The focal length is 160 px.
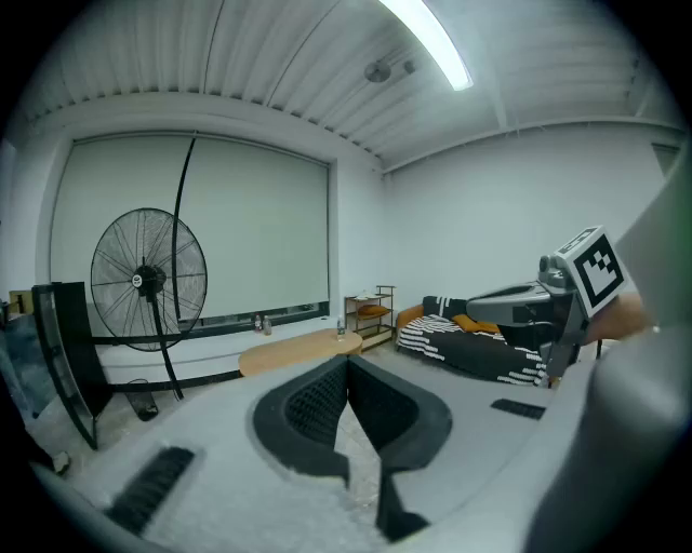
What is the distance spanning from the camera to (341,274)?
6.969 ft

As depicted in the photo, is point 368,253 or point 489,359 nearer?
point 489,359

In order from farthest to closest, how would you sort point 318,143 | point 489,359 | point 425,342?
point 318,143 > point 425,342 > point 489,359

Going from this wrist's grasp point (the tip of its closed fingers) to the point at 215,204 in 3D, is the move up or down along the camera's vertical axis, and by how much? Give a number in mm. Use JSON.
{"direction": "up", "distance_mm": 782}

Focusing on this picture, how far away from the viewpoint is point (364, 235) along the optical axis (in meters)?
2.384

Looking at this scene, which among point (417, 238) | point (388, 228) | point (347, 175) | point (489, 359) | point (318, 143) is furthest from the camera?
point (388, 228)

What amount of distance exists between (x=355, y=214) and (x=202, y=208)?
6.105ft

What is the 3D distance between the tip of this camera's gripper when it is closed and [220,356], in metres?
1.806

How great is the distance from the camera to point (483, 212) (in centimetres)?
164.3

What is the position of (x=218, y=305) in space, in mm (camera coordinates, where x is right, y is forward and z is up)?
(-1299, 1390, -292)

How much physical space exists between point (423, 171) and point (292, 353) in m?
2.971

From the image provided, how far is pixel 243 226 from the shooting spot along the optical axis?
4.994 ft

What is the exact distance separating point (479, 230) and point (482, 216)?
0.621ft

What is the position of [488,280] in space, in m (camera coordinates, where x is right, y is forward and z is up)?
(1.763, 1.675, -0.049)

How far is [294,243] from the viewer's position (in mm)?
1917

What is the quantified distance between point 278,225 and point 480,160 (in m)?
2.767

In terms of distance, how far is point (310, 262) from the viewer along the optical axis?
2.080m

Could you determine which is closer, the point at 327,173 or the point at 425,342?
the point at 425,342

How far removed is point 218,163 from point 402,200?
8.539 feet

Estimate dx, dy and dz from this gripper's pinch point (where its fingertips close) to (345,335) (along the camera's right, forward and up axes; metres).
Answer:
(-0.027, 1.388, -0.510)

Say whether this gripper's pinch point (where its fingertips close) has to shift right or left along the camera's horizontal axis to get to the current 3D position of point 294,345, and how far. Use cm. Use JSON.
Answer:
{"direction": "left", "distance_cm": 45.8}

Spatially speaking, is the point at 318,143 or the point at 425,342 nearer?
the point at 425,342

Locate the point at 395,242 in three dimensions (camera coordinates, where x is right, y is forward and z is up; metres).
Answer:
(0.803, 2.656, 0.573)

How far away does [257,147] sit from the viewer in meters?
1.502

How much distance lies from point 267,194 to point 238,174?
0.404m

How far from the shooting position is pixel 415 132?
1777 millimetres

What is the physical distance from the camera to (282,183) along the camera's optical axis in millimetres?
1761
